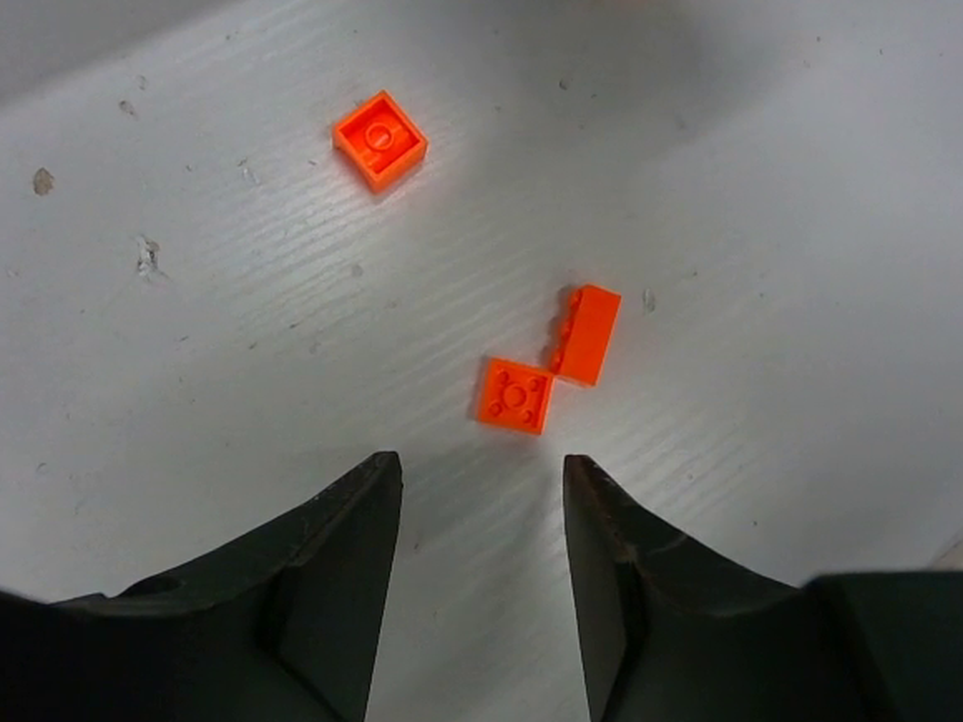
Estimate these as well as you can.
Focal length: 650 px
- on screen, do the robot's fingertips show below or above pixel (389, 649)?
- above
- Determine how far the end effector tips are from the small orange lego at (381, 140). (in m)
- approximately 0.080 meters
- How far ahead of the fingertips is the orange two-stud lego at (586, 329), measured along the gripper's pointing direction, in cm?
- approximately 3.3 centimeters
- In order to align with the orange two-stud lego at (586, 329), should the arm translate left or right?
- right
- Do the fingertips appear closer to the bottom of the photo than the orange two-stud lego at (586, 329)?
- yes
